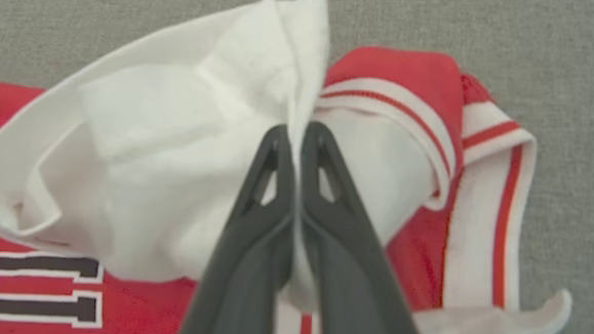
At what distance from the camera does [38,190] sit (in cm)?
12.1

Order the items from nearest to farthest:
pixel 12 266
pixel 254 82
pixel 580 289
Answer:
pixel 254 82 < pixel 580 289 < pixel 12 266

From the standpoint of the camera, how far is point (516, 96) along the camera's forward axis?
0.616ft

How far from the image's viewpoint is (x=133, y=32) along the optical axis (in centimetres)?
24.1

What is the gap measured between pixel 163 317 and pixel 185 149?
0.09 m

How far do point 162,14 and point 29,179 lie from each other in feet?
0.47

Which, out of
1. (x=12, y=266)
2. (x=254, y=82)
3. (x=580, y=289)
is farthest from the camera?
(x=12, y=266)

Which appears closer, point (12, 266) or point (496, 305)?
point (496, 305)

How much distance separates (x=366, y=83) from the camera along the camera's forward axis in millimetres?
128

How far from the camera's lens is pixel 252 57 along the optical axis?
0.338ft

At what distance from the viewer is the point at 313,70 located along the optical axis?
0.328ft

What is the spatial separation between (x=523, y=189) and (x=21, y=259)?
0.605 feet

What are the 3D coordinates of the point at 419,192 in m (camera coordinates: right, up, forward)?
(0.029, -0.006, 0.125)

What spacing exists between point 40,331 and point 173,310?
5.1 centimetres

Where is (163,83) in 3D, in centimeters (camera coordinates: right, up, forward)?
(-2.9, 1.8, 10.7)

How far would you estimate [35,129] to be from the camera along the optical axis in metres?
0.12

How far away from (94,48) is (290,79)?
17.9 cm

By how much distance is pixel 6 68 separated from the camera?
25.0 cm

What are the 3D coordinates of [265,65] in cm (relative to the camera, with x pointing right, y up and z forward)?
(-0.7, 2.1, 10.2)

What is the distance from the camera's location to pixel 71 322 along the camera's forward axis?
0.18m

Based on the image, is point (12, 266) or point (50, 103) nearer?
point (50, 103)

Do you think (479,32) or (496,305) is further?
(479,32)
